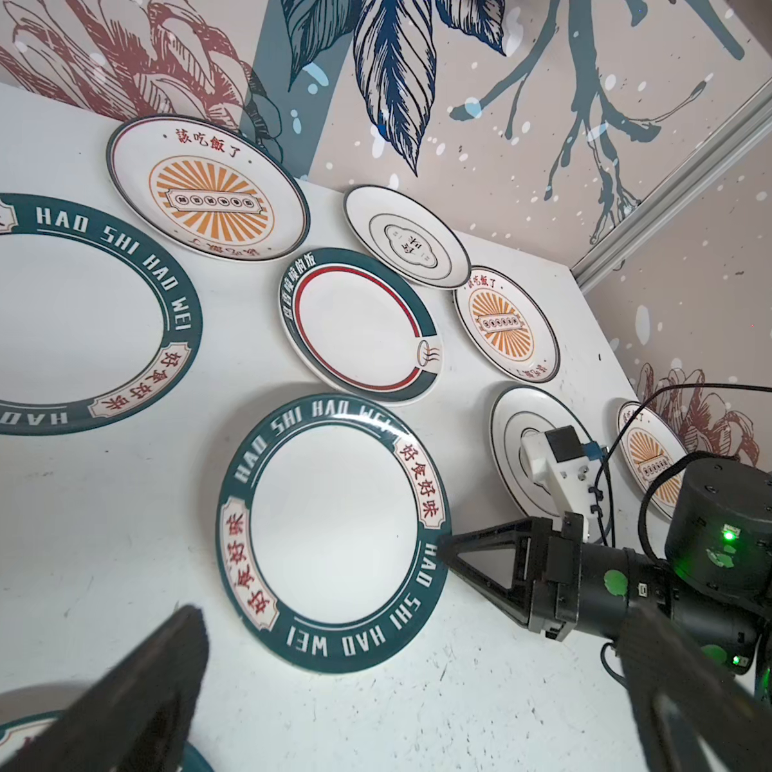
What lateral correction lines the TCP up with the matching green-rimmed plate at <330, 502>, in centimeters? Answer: Left: 6.0 centimeters
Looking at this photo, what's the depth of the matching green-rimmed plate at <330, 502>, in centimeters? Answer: Approximately 33.7 centimeters
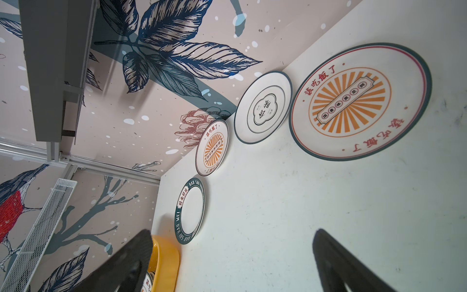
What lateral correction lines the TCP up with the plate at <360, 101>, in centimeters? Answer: Right: 19.5 centimeters
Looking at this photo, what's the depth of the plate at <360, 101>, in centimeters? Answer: Approximately 24.5 centimeters
